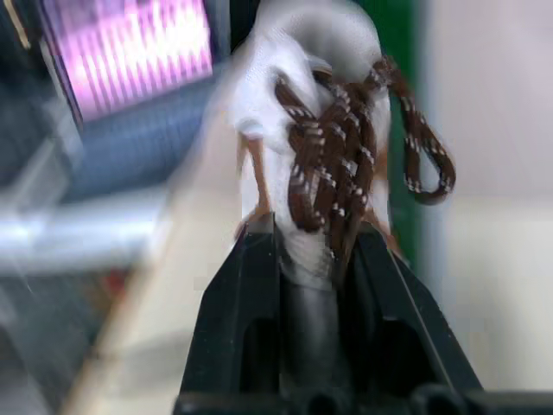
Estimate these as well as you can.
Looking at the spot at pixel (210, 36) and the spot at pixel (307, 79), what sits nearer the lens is the spot at pixel (307, 79).
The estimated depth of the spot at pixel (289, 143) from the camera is 73 millimetres.
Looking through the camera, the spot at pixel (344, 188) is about 68 millimetres away.
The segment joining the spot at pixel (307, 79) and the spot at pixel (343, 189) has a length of 29 millimetres.
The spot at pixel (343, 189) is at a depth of 68 millimetres.
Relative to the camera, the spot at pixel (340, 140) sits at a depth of 69 millimetres.
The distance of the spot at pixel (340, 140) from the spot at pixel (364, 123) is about 8 millimetres.
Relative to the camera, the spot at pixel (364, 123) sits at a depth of 72 millimetres.
